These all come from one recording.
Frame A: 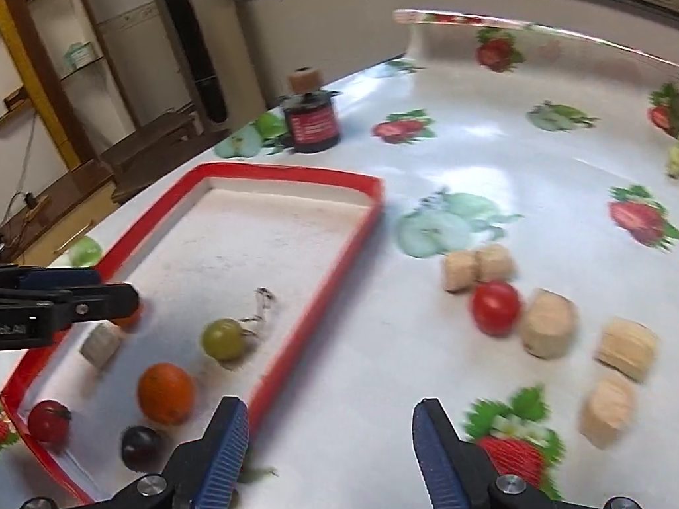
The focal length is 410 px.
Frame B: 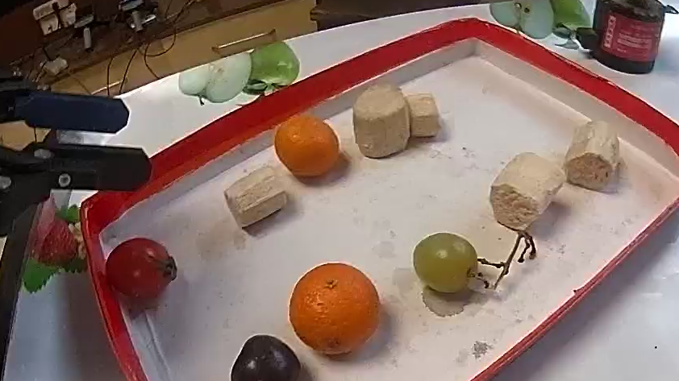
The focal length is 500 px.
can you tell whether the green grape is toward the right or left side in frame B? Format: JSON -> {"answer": "right"}
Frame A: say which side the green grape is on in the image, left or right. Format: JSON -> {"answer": "left"}
